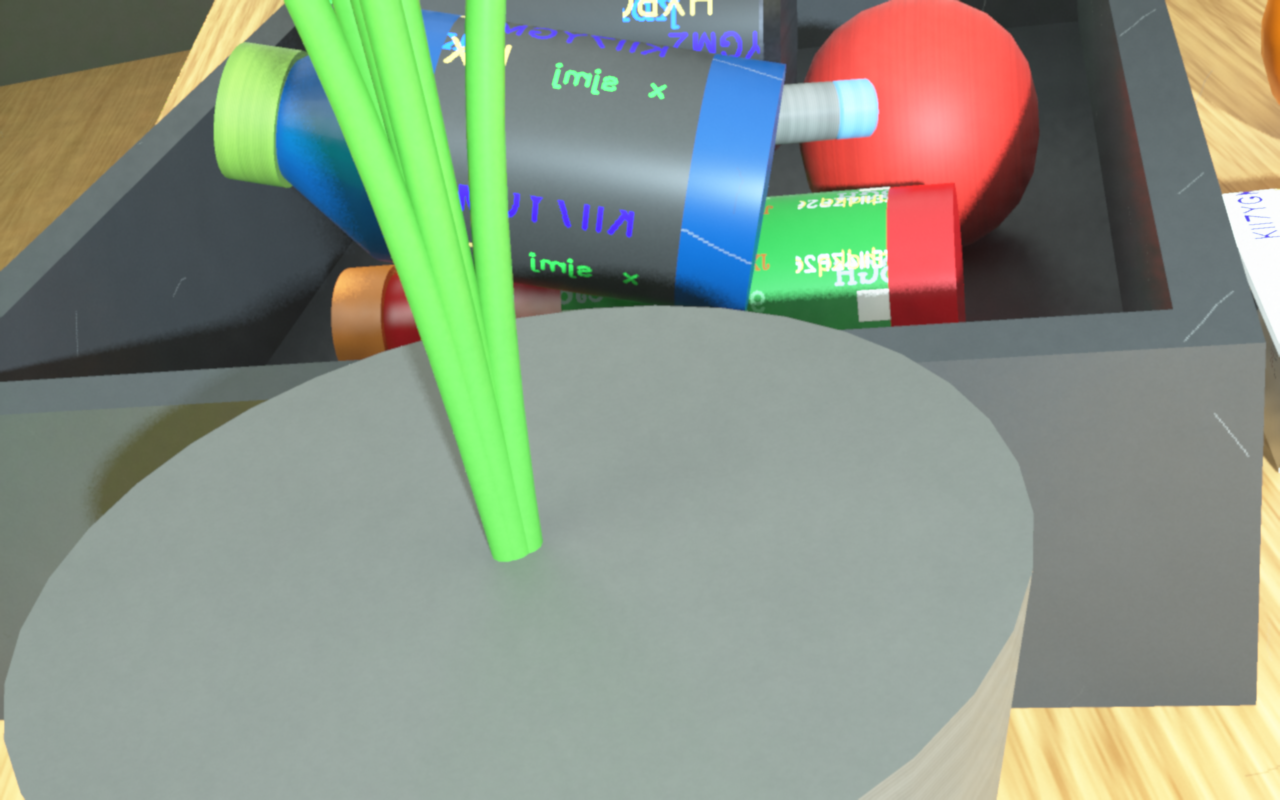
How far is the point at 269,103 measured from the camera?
35.8cm

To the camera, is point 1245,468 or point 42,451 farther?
point 42,451

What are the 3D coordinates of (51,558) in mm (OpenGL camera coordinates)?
(-116, -31, -335)

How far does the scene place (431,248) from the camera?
6.83 inches

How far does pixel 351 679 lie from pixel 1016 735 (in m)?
0.17

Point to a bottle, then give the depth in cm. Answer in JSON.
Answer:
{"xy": [584, 156], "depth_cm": 34.0}

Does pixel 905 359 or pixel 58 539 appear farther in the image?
pixel 58 539

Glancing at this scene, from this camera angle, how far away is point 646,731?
0.544 ft

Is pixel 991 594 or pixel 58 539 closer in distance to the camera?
pixel 991 594

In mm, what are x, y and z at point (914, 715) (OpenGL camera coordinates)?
(26, -30, -162)

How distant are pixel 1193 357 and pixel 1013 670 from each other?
10.9 centimetres

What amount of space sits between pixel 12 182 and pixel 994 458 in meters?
3.28

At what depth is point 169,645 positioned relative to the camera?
7.53 inches

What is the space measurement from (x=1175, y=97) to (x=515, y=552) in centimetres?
22.2

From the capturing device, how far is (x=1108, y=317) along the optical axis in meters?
0.28

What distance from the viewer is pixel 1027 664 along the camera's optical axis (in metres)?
0.31

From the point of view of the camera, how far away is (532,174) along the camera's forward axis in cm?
34.2

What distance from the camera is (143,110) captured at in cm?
346.0
